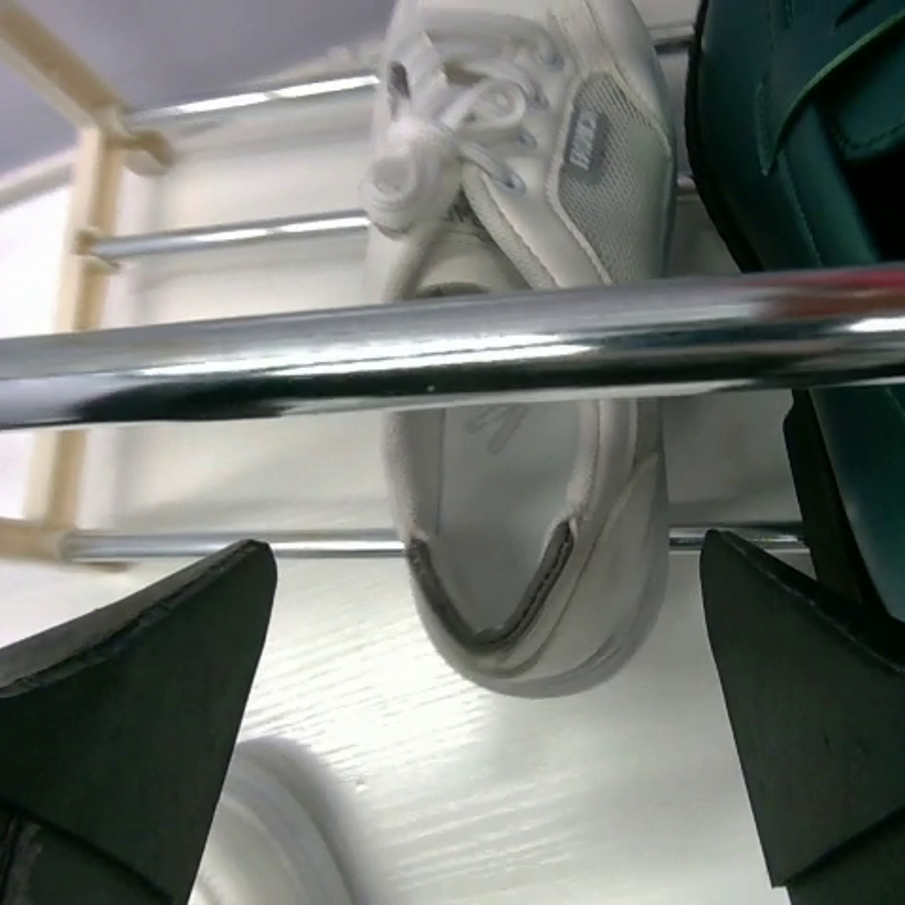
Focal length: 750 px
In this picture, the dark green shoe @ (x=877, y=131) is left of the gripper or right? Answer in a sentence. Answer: From the hand's current position, the dark green shoe @ (x=877, y=131) is to the right.
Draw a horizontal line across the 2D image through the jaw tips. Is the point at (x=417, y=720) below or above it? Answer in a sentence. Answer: The point at (x=417, y=720) appears below the jaw tips in the 2D image.
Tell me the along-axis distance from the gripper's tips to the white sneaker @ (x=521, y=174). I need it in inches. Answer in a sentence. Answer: Counting only the direction the gripper points, the white sneaker @ (x=521, y=174) is ahead of the jaw tips by 3.0 inches.
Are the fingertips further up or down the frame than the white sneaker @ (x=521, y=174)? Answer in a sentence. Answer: In the frame, the fingertips appear further down.
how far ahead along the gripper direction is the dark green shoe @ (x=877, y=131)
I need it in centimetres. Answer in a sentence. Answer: For the fingertips to be even with the dark green shoe @ (x=877, y=131), the arm must advance 6.3 centimetres.
